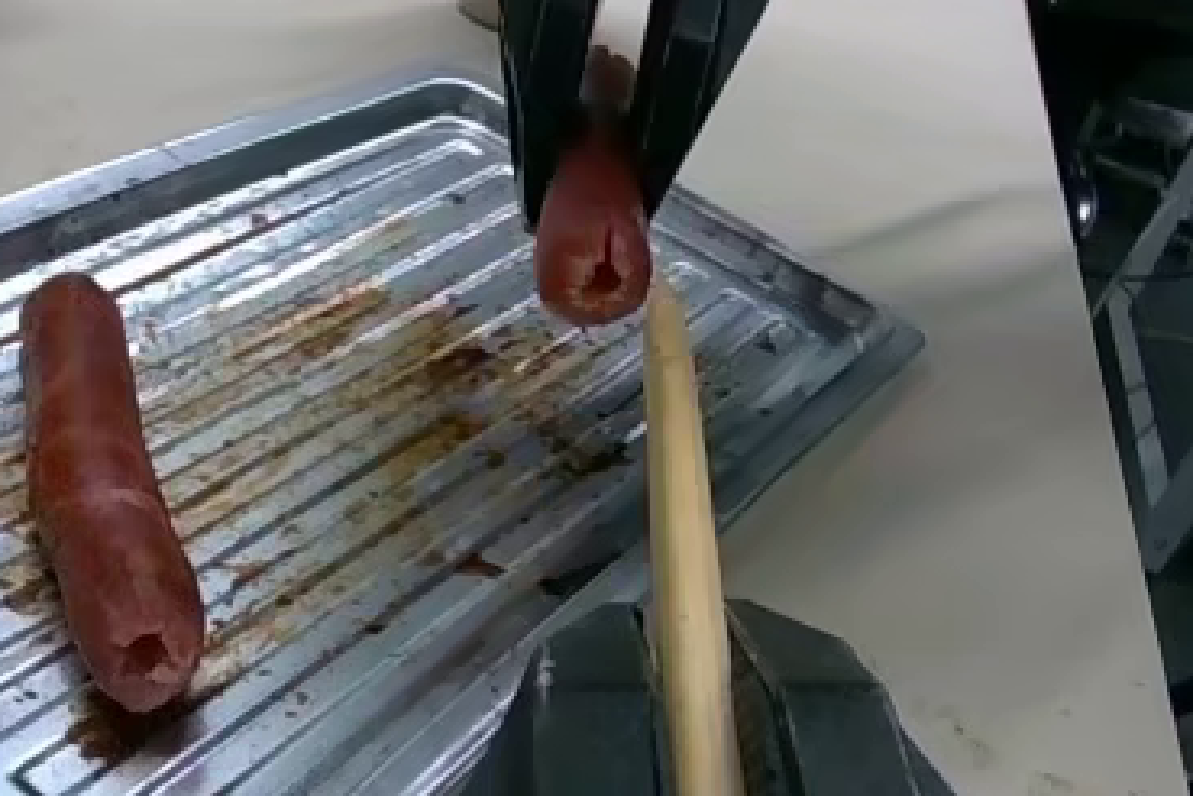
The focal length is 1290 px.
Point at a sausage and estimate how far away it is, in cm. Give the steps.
Location: (108, 532)
Opposite edges: (32, 513), (154, 478)
Apparent span = √((154 − 32)² + (513 − 478)²) = 127 px
Physical span ≈ 1.7 cm
Distance from the camera = focal length × physical span / apparent span = 1290 × 1.7 / 127 = 17.3 cm
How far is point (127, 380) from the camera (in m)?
0.203
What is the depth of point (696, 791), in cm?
7.8
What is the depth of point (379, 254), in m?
0.272
